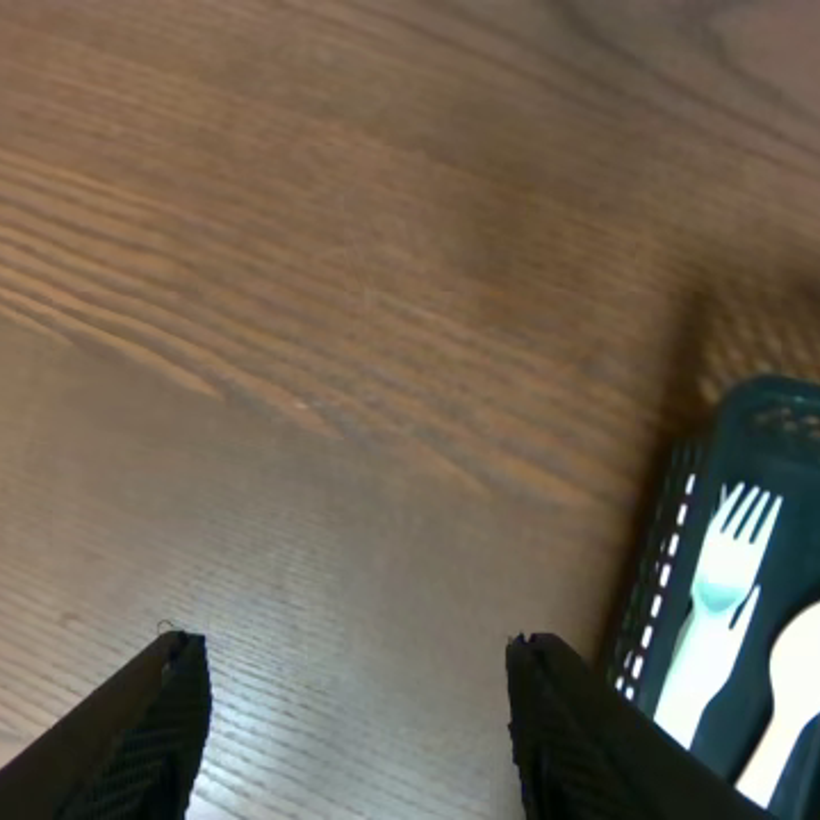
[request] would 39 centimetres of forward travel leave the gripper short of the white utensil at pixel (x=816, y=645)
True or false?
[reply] false
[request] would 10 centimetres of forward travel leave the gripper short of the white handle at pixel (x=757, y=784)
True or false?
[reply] true
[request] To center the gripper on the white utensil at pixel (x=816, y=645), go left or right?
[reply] Easy: right.
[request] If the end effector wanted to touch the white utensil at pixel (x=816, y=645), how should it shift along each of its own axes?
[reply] You'd move 20.5 centimetres right, 16.2 centimetres down and 17.4 centimetres forward.
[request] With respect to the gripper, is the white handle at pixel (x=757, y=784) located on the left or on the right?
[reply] Hmm, right.
